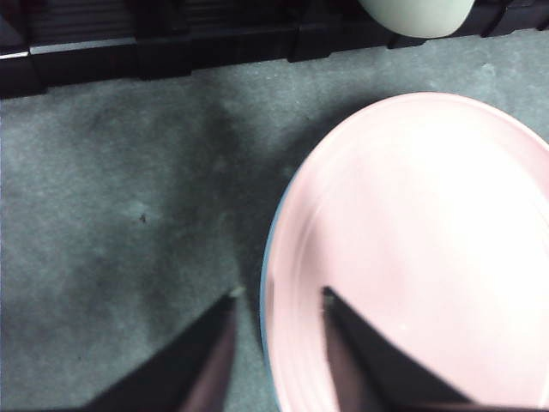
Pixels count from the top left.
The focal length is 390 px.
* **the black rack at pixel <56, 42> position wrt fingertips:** 4 inches to the left, 3 inches up, 3 inches forward
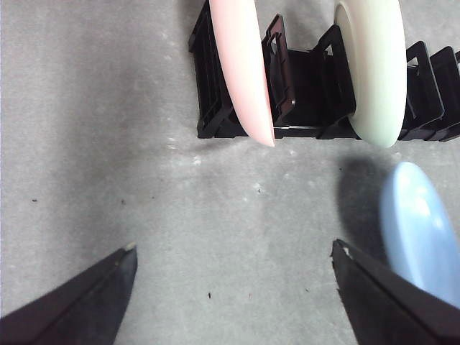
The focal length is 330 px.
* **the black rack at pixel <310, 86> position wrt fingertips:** 4 inches to the right, 1 inch up, 13 inches forward
